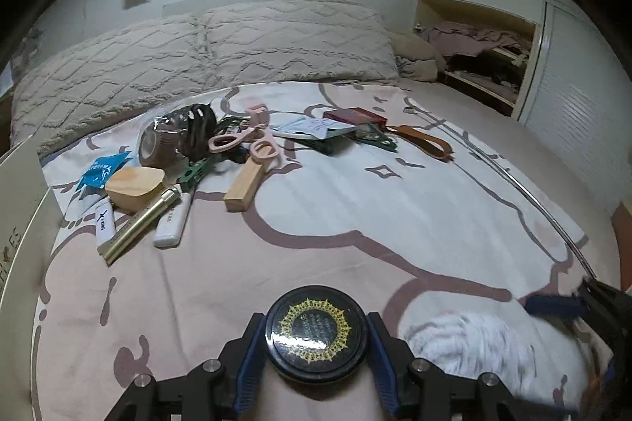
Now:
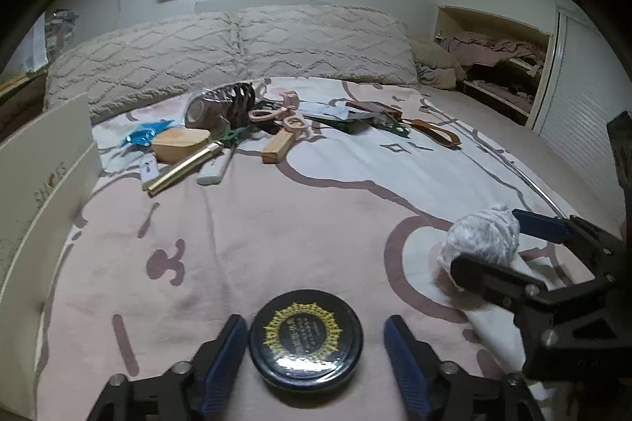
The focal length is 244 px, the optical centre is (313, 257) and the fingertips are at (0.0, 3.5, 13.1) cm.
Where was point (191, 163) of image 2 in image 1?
[145, 220]
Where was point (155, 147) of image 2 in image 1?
[109, 193]
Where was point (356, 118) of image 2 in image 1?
[336, 135]
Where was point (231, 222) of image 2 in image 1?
[195, 311]
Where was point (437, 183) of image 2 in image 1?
[434, 221]
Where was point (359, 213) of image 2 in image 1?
[345, 288]
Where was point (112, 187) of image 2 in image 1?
[71, 245]
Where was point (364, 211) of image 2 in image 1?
[351, 281]
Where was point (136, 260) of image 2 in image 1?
[103, 360]
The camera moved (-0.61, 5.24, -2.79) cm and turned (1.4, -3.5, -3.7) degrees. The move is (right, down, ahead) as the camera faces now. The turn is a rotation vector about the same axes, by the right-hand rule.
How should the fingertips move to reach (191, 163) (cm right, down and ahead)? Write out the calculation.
Same point in image 1: (145, 220)
Lens distortion: too large to triangulate
Depth ~ 18.9 cm
Right of the camera ~ -11.1 cm
Down from the camera ~ -8.5 cm
From the fingertips = (right, down, depth) - fingertips = (-11.1, -8.5, 18.9) - (0.0, 3.5, 13.1) = (-11.1, -12.0, 5.8) cm
Between the fingers? no
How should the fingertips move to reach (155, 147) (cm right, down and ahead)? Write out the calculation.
Same point in image 1: (109, 193)
Lens distortion: too large to triangulate
Depth ~ 21.0 cm
Right of the camera ~ -17.8 cm
Down from the camera ~ -12.4 cm
From the fingertips = (right, down, depth) - fingertips = (-17.8, -12.4, 21.0) - (0.0, 3.5, 13.1) = (-17.8, -15.9, 7.9) cm
Between the fingers? no
